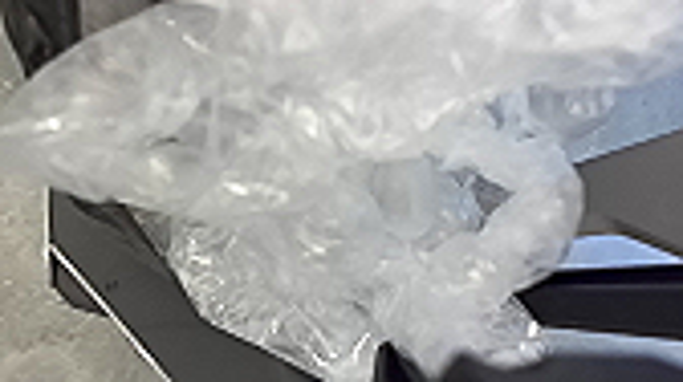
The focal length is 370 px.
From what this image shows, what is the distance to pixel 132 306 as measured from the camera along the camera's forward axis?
33.9 cm

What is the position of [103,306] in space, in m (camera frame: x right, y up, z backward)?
(-0.214, -0.104, -0.332)

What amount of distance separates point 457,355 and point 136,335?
329 mm

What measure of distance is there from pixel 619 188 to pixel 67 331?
0.763m

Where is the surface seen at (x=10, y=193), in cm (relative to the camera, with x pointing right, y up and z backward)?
(-50.8, -0.3, -56.5)

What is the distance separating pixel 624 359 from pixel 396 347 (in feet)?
0.222

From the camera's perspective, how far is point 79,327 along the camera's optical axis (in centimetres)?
61.3

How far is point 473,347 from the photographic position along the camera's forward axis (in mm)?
116

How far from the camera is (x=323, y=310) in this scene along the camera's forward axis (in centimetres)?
14.4

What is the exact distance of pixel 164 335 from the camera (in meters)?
0.347

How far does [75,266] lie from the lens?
0.325m

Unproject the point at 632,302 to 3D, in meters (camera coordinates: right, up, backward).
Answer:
(0.117, -0.045, -0.148)

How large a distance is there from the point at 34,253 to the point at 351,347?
660mm

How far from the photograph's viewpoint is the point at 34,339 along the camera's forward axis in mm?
590

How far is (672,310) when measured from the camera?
0.452ft

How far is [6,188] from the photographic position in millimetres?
561
